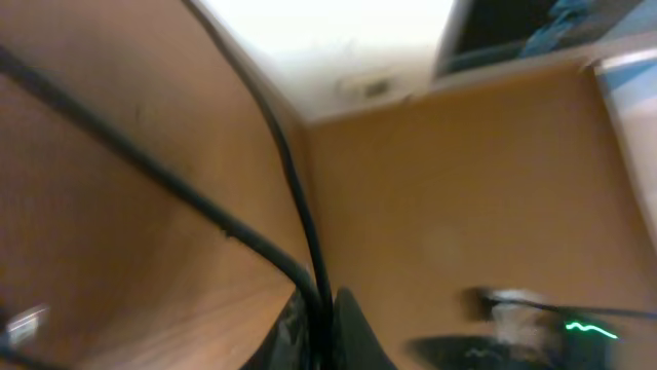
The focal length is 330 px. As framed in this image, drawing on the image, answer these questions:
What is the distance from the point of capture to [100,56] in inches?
10.02

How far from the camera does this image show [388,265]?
35.48 inches

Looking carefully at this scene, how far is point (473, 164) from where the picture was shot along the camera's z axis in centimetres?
88.6

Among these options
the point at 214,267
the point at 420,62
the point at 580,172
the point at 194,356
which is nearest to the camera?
the point at 194,356

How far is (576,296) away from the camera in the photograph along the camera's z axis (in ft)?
2.580

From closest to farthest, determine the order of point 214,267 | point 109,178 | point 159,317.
point 109,178 → point 159,317 → point 214,267

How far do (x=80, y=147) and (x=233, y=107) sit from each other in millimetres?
258

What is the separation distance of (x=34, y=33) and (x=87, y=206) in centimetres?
11.3

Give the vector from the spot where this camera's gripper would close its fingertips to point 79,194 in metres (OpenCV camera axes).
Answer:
(-0.164, -0.028, 0.124)

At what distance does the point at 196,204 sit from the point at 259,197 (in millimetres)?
162

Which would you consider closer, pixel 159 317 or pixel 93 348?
pixel 93 348

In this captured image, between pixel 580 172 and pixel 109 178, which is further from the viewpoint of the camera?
pixel 580 172

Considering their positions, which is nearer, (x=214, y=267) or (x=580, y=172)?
(x=214, y=267)

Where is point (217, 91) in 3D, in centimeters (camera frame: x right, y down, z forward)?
(-14.4, -12.0, 42.8)

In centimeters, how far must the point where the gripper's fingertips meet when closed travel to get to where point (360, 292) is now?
85.8

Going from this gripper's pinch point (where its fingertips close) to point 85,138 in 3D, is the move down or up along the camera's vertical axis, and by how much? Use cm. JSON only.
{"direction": "up", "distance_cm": 6.7}

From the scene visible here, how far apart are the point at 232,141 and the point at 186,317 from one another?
23.1 centimetres

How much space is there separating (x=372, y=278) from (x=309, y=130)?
1.427ft

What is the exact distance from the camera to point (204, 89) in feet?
1.312

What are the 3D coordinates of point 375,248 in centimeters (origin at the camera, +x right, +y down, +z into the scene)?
(12.7, 17.1, 91.7)

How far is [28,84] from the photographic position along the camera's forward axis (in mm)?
199

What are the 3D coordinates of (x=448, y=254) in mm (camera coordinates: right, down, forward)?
(311, 179, 869)

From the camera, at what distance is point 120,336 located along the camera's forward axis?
23.1 centimetres

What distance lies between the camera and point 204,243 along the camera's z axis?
0.348 m

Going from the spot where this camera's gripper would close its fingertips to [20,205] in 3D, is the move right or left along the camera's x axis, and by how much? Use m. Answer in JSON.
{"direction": "left", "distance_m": 0.171}

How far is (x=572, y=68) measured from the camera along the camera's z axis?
2.832 feet

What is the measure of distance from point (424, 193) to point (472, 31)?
412 mm
